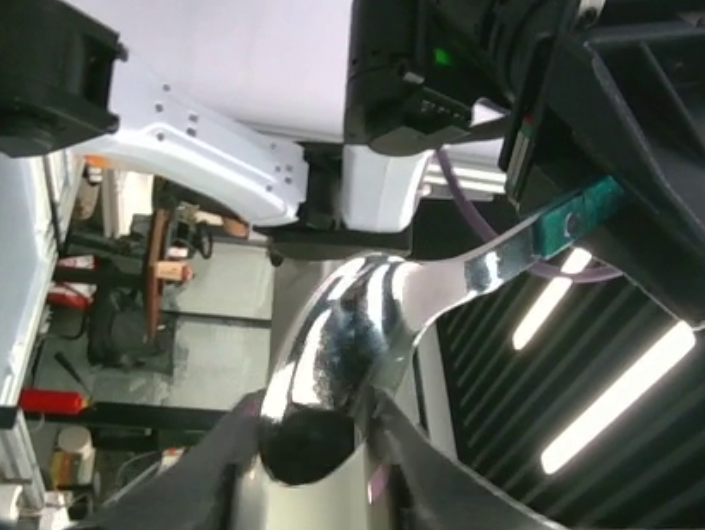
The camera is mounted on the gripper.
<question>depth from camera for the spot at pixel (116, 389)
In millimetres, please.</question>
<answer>around 4254 mm</answer>
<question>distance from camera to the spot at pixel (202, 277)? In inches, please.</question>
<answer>around 174.8 in</answer>
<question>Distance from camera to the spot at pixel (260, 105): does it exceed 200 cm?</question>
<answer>no</answer>
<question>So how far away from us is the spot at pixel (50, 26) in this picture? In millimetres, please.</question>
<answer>around 380 mm</answer>
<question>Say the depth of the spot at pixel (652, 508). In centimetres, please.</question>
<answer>around 278.8 cm</answer>
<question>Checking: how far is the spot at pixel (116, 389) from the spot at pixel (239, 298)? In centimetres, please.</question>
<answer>around 99.7 cm</answer>
